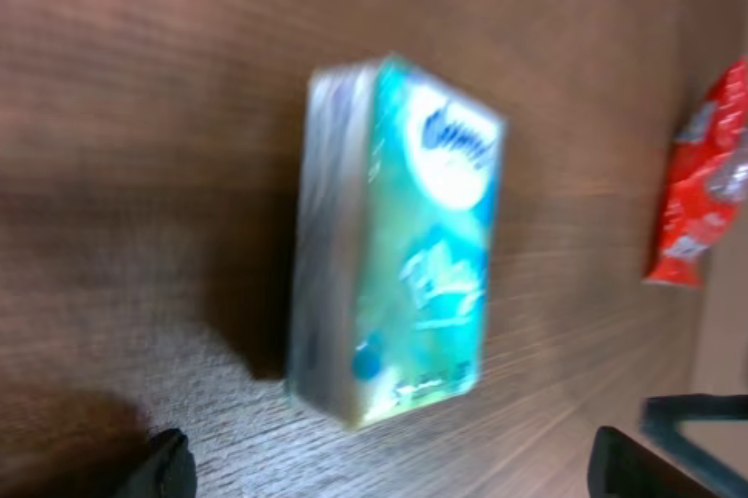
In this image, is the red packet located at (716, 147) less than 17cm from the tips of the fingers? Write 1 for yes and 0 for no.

0

